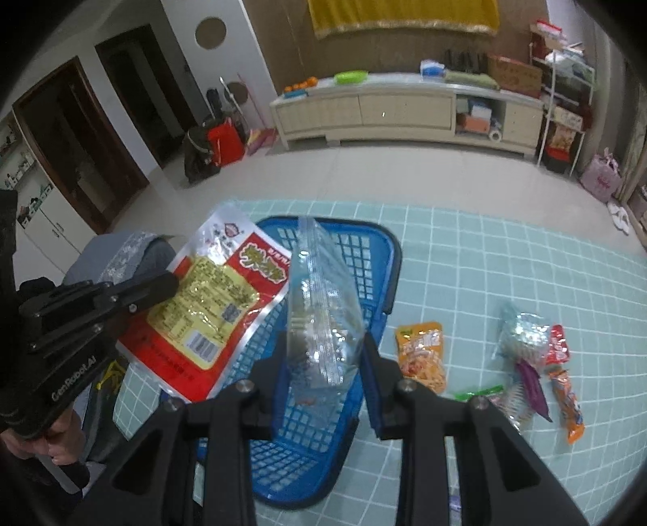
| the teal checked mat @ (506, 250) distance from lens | 0.3 meters |
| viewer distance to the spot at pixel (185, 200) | 1.6 meters |
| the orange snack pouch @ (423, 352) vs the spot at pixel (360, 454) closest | The spot at pixel (360, 454) |
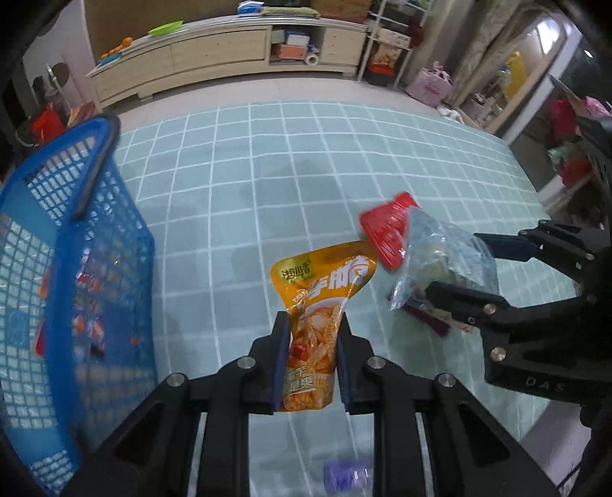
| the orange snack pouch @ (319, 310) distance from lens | 0.1 meters |
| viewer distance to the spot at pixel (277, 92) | 1.0 meters |
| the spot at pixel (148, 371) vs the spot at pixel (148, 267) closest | The spot at pixel (148, 371) |
